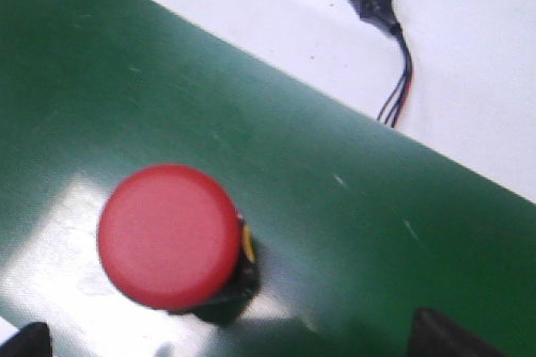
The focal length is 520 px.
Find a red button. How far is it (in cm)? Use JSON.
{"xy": [169, 225], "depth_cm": 12.0}
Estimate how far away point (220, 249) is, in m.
0.118
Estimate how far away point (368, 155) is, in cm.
21.0
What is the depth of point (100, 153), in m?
0.218
